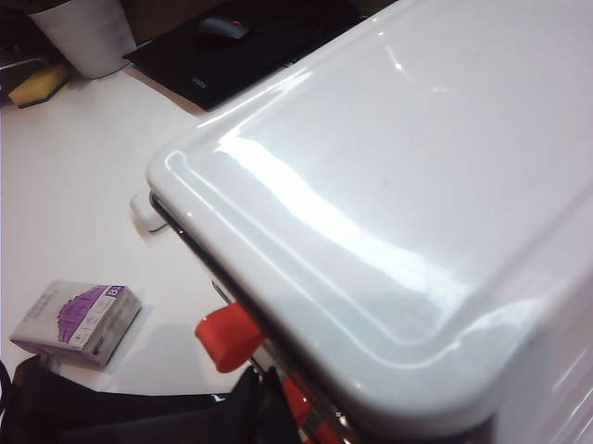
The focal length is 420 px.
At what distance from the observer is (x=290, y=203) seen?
10.6cm

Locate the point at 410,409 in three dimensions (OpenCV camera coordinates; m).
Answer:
(0.016, 0.028, 0.062)

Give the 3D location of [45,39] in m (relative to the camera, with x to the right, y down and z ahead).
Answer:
(-0.521, -0.370, 0.859)

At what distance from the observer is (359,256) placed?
8.6 centimetres

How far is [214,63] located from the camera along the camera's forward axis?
0.609 metres

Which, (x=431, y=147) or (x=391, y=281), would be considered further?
(x=431, y=147)

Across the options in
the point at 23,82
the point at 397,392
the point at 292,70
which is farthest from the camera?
the point at 23,82

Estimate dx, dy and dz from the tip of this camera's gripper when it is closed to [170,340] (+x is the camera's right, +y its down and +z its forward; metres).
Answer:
(-0.083, 0.047, 0.199)

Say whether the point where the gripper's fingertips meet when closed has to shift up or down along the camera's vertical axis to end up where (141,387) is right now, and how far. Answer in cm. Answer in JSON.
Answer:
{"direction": "down", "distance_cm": 7.1}

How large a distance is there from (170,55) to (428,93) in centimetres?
66.0

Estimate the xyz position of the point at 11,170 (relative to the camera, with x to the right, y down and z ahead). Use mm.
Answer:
(-412, -71, 600)

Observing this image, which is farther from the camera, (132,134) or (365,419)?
(132,134)

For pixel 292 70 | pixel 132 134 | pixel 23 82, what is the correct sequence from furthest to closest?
pixel 23 82, pixel 132 134, pixel 292 70

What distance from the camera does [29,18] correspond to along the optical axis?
2.602ft

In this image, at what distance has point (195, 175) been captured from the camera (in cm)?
12.9

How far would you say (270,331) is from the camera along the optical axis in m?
0.087

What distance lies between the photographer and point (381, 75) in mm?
146

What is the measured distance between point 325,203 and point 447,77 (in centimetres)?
6.5

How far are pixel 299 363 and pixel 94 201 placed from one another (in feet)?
1.488

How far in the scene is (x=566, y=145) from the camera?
0.310 feet

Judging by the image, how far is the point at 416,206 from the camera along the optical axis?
9.3 cm

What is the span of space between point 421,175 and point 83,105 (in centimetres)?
75.1

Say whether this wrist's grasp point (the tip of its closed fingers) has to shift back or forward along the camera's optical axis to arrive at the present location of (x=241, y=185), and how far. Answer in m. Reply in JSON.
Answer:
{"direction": "forward", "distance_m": 0.022}

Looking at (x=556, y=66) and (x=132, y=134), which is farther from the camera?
(x=132, y=134)

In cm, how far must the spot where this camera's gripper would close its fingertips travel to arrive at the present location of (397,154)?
6.6

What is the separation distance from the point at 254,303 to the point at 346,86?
0.090m

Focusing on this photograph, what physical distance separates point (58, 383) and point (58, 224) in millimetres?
345
